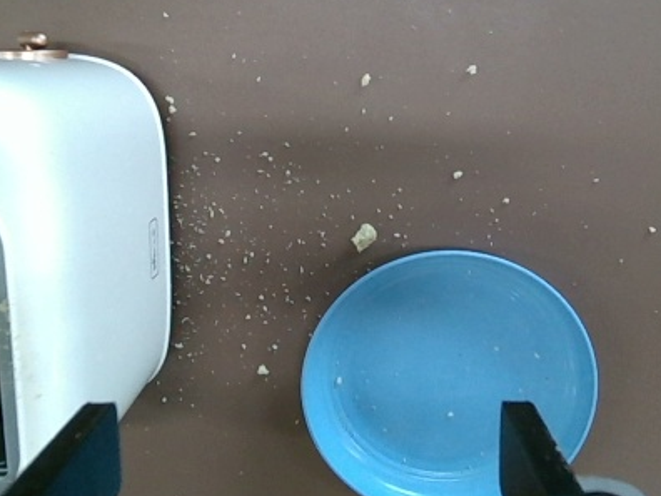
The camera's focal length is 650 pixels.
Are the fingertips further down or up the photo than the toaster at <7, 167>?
down
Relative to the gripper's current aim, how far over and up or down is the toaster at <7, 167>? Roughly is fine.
left: 14 cm, then up: 5 cm
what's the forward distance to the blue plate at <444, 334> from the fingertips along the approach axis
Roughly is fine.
about 27 cm
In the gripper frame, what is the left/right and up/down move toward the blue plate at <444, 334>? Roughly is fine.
right: 7 cm, then down: 7 cm
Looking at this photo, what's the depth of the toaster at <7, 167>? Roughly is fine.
about 27 cm
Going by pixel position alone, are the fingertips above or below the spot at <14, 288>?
below
